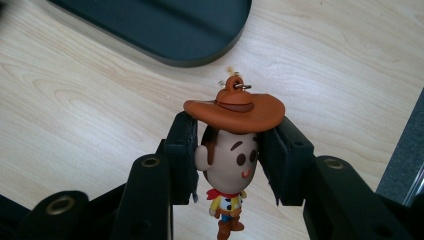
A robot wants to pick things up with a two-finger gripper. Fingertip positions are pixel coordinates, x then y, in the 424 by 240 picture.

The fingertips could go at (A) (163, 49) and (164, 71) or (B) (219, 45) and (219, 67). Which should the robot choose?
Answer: A

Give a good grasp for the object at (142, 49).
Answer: [[161, 74], [163, 46]]

